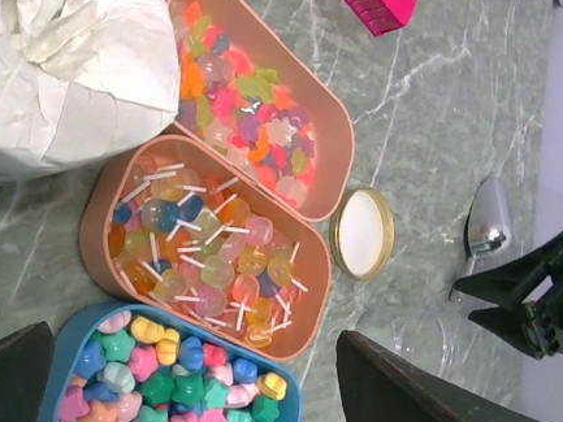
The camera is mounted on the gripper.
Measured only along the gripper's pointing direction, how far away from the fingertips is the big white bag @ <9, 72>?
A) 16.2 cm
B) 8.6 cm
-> B)
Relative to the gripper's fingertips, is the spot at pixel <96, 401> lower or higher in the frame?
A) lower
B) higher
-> A)
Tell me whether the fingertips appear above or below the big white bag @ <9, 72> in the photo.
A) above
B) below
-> B)
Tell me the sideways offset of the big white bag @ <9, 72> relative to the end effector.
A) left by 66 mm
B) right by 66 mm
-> A)
